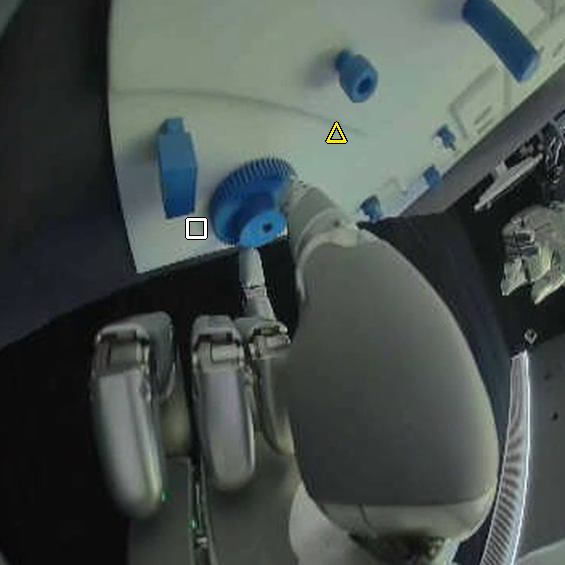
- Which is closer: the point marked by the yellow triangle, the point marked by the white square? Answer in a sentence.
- Pretty sure it's the point marked by the yellow triangle.
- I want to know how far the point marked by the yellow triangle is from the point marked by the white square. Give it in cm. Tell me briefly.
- Roughly 10.5 centimetres in a straight line.
